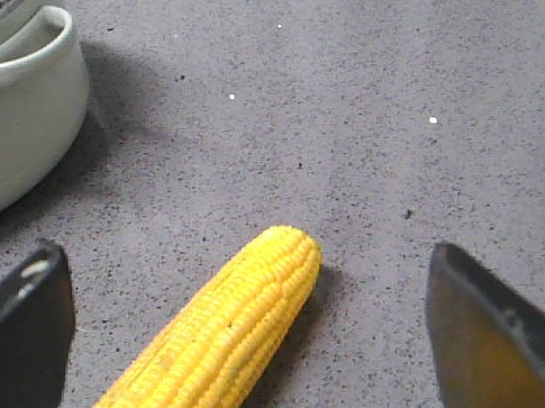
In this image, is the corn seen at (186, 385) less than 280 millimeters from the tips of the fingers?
Yes.
